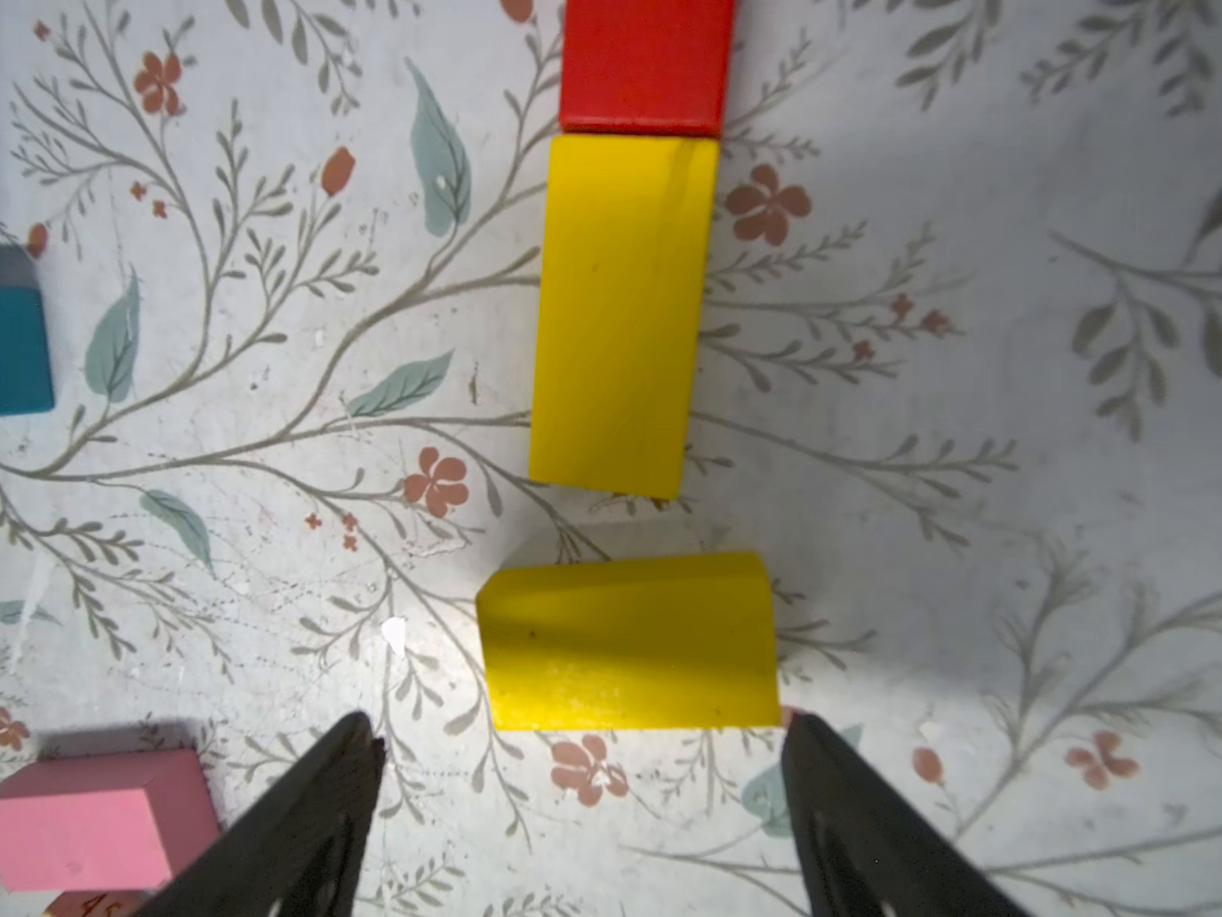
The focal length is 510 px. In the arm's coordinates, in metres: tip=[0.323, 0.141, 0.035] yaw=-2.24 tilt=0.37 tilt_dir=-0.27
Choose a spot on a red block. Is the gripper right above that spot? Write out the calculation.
Red block: at (644, 68)
Where the gripper would land: (595, 710)
Error right in the image: about 0.007 m
Error up in the image: about 0.112 m
Image right, in the arm's axes = (cos(yaw), sin(yaw)) = (cos(-2.24), sin(-2.24)) = (-0.620, -0.784)
Image up, in the arm's axes = (-sin(yaw), cos(yaw)) = (0.784, -0.620)
Move = error right * image right + error up * image up = 0.007 * (-0.620, -0.784) + 0.112 * (0.784, -0.620) = (0.083, -0.075) m
Goal = tip + move = (0.323, 0.141) + (0.083, -0.075) = (0.406, 0.066) m
Distance to move = sqrt(0.083^2 + (-0.075)^2) = 0.112 m
Lined up (within 0.02 m)? 0.112 >= 0.02, so no
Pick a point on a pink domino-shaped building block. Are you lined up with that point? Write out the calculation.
Pink domino-shaped building block: at (100, 823)
Where the gripper would land: (595, 710)
Error right in the image: about -0.135 m
Error up in the image: about -0.050 m
Image right, in the arm's axes = (cos(yaw), sin(yaw)) = (cos(-2.24), sin(-2.24)) = (-0.620, -0.784)
Image up, in the arm's axes = (-sin(yaw), cos(yaw)) = (0.784, -0.620)
Move = error right * image right + error up * image up = -0.135 * (-0.620, -0.784) + (-0.050) * (0.784, -0.620) = (0.045, 0.137) m
Goal = tip + move = (0.323, 0.141) + (0.045, 0.137) = (0.368, 0.278) m
Distance to move = sqrt(0.045^2 + 0.137^2) = 0.144 m
Lined up (within 0.02 m)? 0.144 >= 0.02, so no
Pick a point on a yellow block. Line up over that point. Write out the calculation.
Yellow block: at (630, 189)
Where the gripper would land: (595, 710)
Error right in the image: about 0.005 m
Error up in the image: about 0.094 m
Image right, in the arm's axes = (cos(yaw), sin(yaw)) = (cos(-2.24), sin(-2.24)) = (-0.620, -0.784)
Image up, in the arm's axes = (-sin(yaw), cos(yaw)) = (0.784, -0.620)
Move = error right * image right + error up * image up = 0.005 * (-0.620, -0.784) + 0.094 * (0.784, -0.620) = (0.071, -0.062) m
Goal = tip + move = (0.323, 0.141) + (0.071, -0.062) = (0.394, 0.079) m
Distance to move = sqrt(0.071^2 + (-0.062)^2) = 0.094 m
Lined up to begin with (within 0.02 m)? 0.094 >= 0.02, so no
